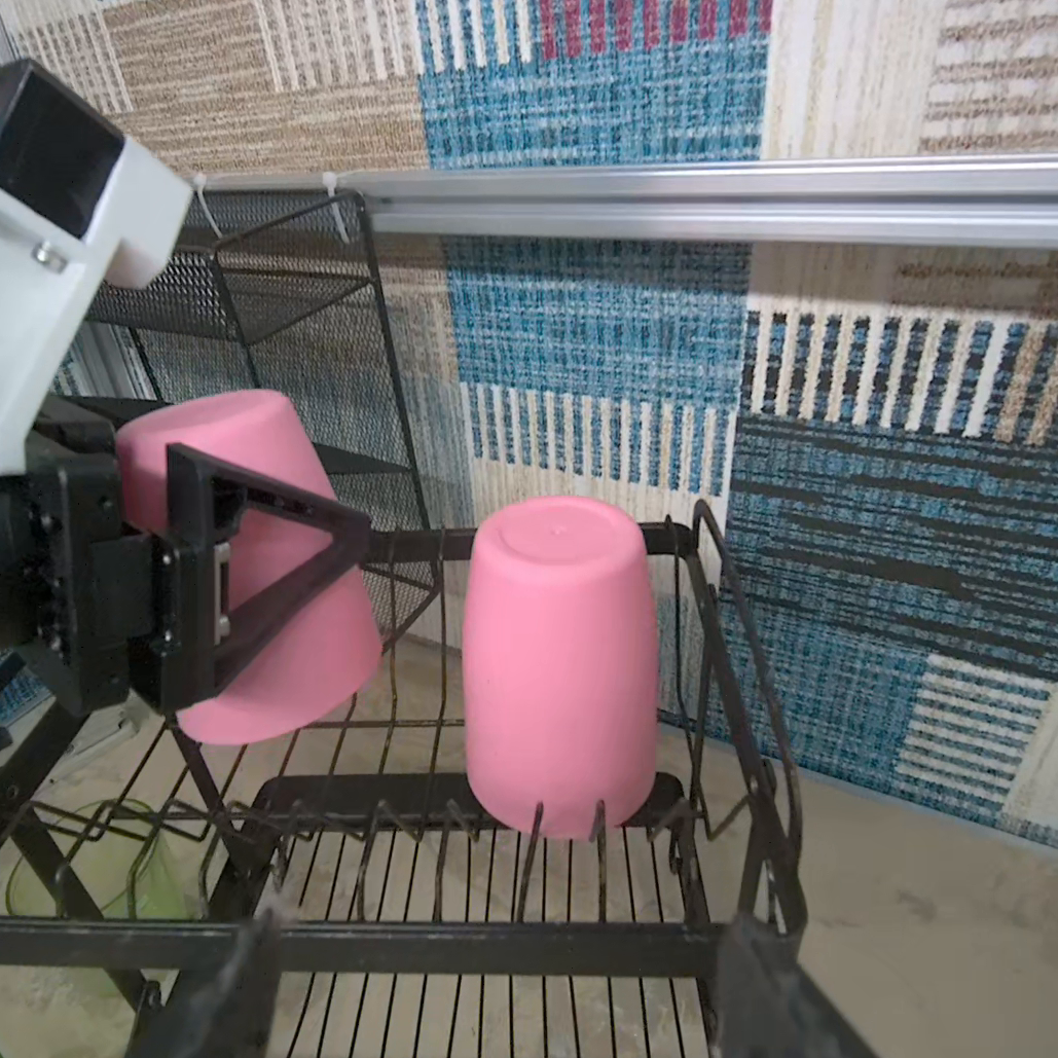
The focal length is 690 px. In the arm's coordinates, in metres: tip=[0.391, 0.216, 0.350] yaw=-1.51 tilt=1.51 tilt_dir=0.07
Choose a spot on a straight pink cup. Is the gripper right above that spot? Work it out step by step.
Straight pink cup: pixel (557, 666)
Spot straight below the gripper: below the picture
Error right in the picture: about 0.013 m
Error up in the picture: about 0.128 m
Picture right, in the arm's axes = (cos(yaw), sin(yaw)) = (cos(-1.51), sin(-1.51)) = (0.061, -0.998)
Picture up, in the arm's axes = (-sin(yaw), cos(yaw)) = (0.998, 0.061)
Move = error right * picture right + error up * picture up = 0.013 * (0.061, -0.998) + 0.128 * (0.998, 0.061) = (0.129, -0.005) m
Goal = tip + move = (0.391, 0.216) + (0.129, -0.005) = (0.520, 0.211) m
Distance to move = sqrt(0.129^2 + (-0.005)^2) = 0.129 m
Lined up (within 0.02 m)? 0.129 >= 0.02, so no
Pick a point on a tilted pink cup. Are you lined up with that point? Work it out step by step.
Tilted pink cup: pixel (298, 673)
Spot straight below the gripper: below the picture
Error right in the picture: about -0.079 m
Error up in the picture: about 0.137 m
Picture right, in the arm's axes = (cos(yaw), sin(yaw)) = (cos(-1.51), sin(-1.51)) = (0.061, -0.998)
Picture up, in the arm's axes = (-sin(yaw), cos(yaw)) = (0.998, 0.061)
Move = error right * picture right + error up * picture up = -0.079 * (0.061, -0.998) + 0.137 * (0.998, 0.061) = (0.132, 0.087) m
Goal = tip + move = (0.391, 0.216) + (0.132, 0.087) = (0.523, 0.303) m
Distance to move = sqrt(0.132^2 + 0.087^2) = 0.158 m
Lined up (within 0.02 m)? 0.158 >= 0.02, so no
